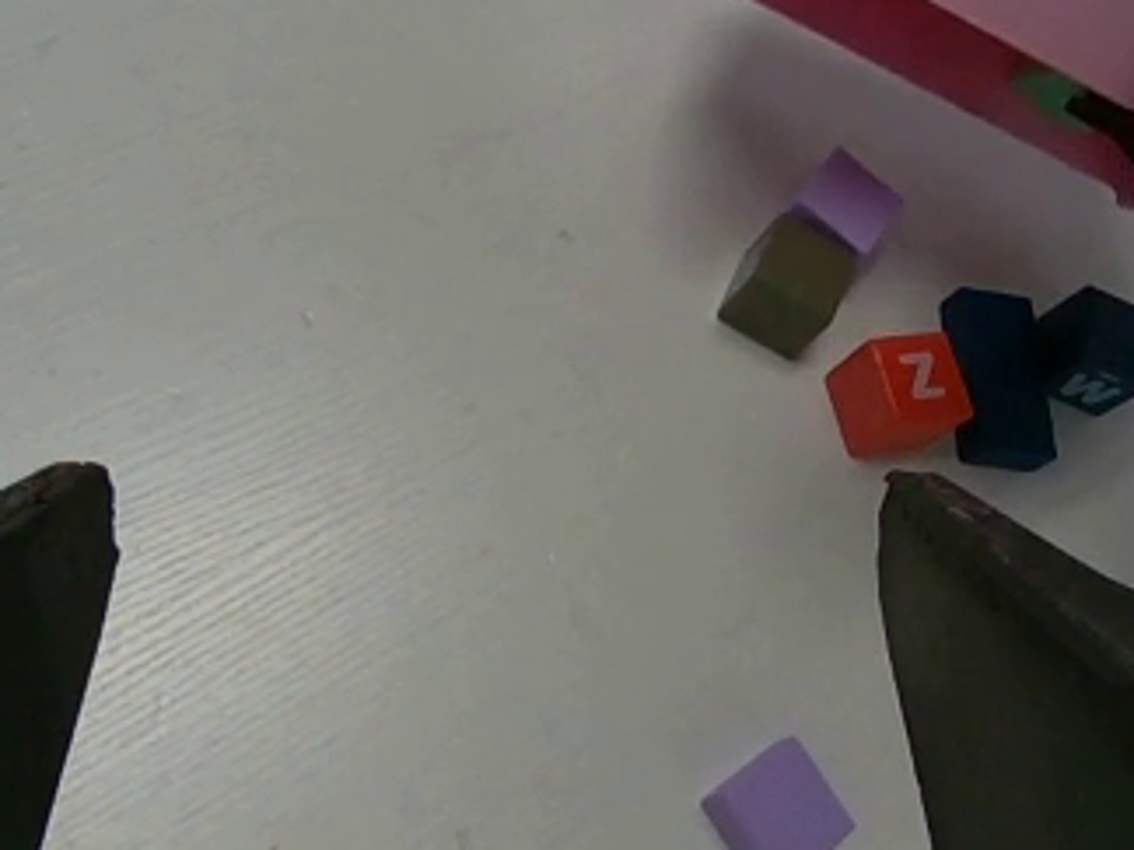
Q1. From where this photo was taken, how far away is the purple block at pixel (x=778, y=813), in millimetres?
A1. Somewhere near 376 mm.

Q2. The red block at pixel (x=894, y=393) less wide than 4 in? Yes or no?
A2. yes

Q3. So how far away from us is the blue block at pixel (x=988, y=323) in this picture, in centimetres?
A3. Depth: 46.4 cm.

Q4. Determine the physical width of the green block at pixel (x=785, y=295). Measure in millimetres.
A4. Something like 32 mm.

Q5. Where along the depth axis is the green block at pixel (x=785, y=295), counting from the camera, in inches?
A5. The camera is 16.7 in from the green block at pixel (x=785, y=295).

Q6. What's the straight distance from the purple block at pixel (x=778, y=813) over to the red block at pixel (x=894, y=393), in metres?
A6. roughly 0.130 m

